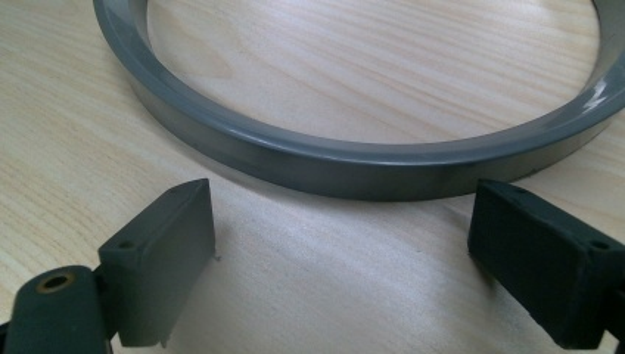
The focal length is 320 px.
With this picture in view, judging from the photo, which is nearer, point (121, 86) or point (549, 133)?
point (549, 133)

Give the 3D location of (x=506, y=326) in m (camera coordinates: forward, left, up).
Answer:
(0.091, -0.056, -0.043)

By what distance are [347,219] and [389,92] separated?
0.196ft

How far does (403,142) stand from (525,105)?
0.056 metres

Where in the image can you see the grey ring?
(339,161)

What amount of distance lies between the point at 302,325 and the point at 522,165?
0.085 metres

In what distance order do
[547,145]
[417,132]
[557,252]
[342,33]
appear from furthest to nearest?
[342,33], [417,132], [547,145], [557,252]

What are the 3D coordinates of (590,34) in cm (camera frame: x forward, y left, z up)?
(15.0, -13.1, 6.7)

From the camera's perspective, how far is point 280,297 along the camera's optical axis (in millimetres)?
95

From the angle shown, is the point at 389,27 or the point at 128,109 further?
the point at 389,27

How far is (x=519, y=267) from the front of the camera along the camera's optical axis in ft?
0.234

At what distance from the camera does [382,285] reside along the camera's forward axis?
0.316 feet

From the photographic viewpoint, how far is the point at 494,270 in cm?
8.0

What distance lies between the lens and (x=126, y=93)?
134mm

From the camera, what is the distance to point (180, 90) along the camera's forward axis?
0.112m

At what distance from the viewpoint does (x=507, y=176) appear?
97 millimetres

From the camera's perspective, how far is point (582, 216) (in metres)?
0.107

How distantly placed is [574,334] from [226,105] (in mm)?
124
